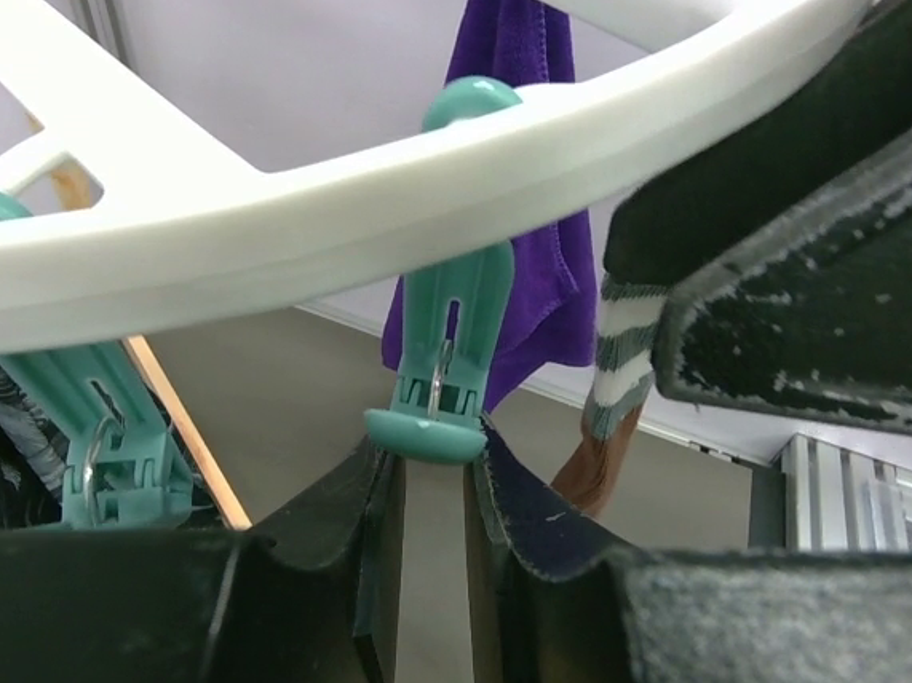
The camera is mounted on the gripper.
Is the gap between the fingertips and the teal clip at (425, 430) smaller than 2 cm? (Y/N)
N
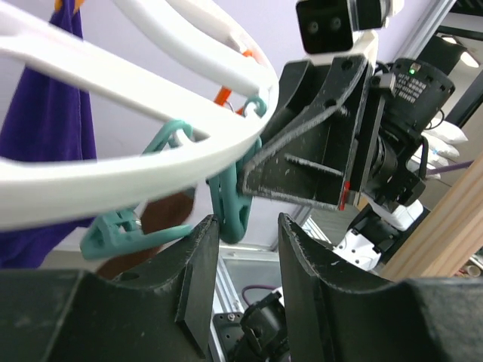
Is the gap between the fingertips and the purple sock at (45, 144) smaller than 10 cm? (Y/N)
N
